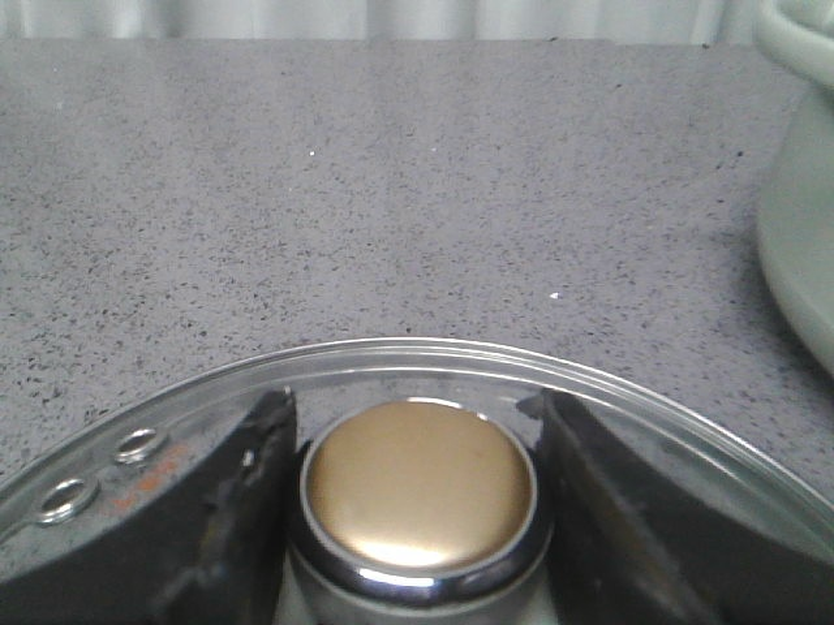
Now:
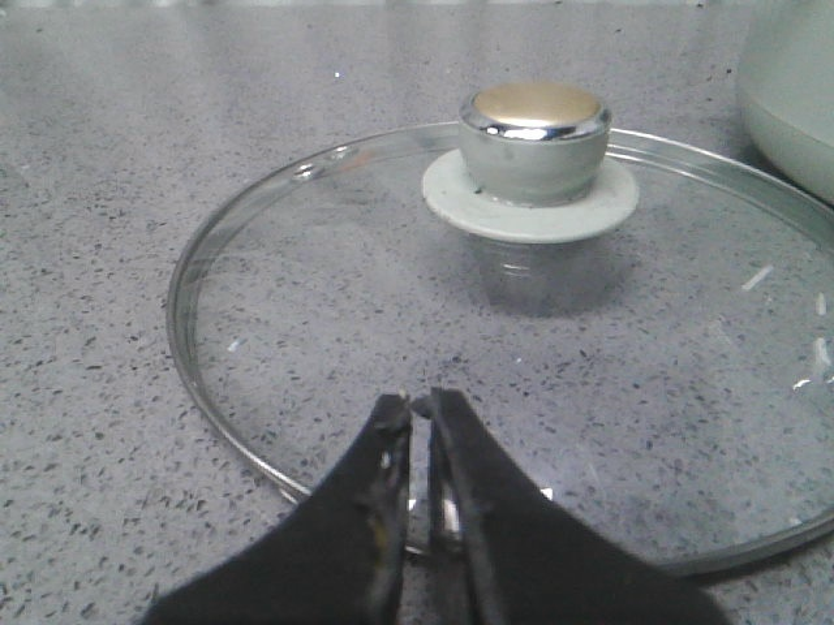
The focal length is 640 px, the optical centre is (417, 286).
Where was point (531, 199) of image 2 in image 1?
hidden
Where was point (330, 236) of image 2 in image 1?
hidden
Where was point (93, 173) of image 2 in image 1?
[28, 323]
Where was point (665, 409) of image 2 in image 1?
out of view
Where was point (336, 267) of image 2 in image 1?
hidden
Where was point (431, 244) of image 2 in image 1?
hidden
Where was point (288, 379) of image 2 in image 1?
out of view
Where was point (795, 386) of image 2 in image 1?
out of view
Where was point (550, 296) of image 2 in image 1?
hidden
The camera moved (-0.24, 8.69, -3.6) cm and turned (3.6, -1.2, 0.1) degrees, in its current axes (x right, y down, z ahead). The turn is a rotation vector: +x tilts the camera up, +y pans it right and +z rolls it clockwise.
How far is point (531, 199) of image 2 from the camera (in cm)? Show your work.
Same point in image 1: hidden, so can't triangulate
Estimated depth ~ 19.9 cm
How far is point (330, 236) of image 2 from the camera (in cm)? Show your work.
Same point in image 1: hidden, so can't triangulate
Estimated depth ~ 26.1 cm
